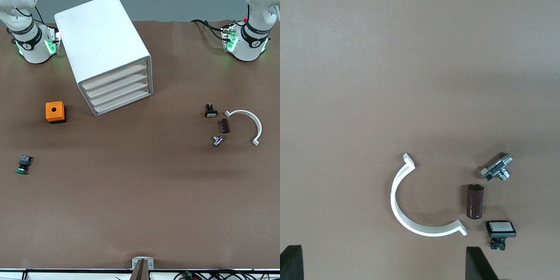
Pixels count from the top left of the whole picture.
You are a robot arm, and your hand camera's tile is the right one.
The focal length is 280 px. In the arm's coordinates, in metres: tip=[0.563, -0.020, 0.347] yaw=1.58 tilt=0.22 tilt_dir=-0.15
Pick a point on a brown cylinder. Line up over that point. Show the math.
Brown cylinder: pixel (475, 200)
Going straight down, the gripper lands at: (402, 134)
Gap right in the image: about 0.134 m
Gap up in the image: about -0.124 m
Image right, in the arm's axes = (cos(yaw), sin(yaw)) = (cos(1.58), sin(1.58)) = (-0.009, 1.000)
Image up, in the arm's axes = (-sin(yaw), cos(yaw)) = (-1.000, -0.009)
Move = gap right * image right + gap up * image up = 0.134 * (-0.009, 1.000) + (-0.124) * (-1.000, -0.009) = (0.123, 0.135) m
Goal = tip + move = (0.563, -0.020) + (0.123, 0.135) = (0.686, 0.115) m
Length of the move = sqrt(0.123^2 + 0.135^2) = 0.183 m
Already lined up (within 0.02 m)? 0.183 >= 0.02, so no
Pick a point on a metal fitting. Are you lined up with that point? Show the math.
Metal fitting: pixel (496, 167)
Going straight down, the gripper lands at: (402, 134)
Gap right in the image: about 0.167 m
Gap up in the image: about -0.060 m
Image right, in the arm's axes = (cos(yaw), sin(yaw)) = (cos(1.58), sin(1.58)) = (-0.009, 1.000)
Image up, in the arm's axes = (-sin(yaw), cos(yaw)) = (-1.000, -0.009)
Move = gap right * image right + gap up * image up = 0.167 * (-0.009, 1.000) + (-0.060) * (-1.000, -0.009) = (0.058, 0.168) m
Goal = tip + move = (0.563, -0.020) + (0.058, 0.168) = (0.621, 0.148) m
Length of the move = sqrt(0.058^2 + 0.168^2) = 0.178 m
Lined up (within 0.02 m)? 0.178 >= 0.02, so no
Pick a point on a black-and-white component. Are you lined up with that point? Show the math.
Black-and-white component: pixel (501, 230)
Going straight down, the gripper lands at: (402, 134)
Gap right in the image: about 0.186 m
Gap up in the image: about -0.187 m
Image right, in the arm's axes = (cos(yaw), sin(yaw)) = (cos(1.58), sin(1.58)) = (-0.009, 1.000)
Image up, in the arm's axes = (-sin(yaw), cos(yaw)) = (-1.000, -0.009)
Move = gap right * image right + gap up * image up = 0.186 * (-0.009, 1.000) + (-0.187) * (-1.000, -0.009) = (0.185, 0.188) m
Goal = tip + move = (0.563, -0.020) + (0.185, 0.188) = (0.748, 0.168) m
Length of the move = sqrt(0.185^2 + 0.188^2) = 0.264 m
Lined up (within 0.02 m)? 0.264 >= 0.02, so no
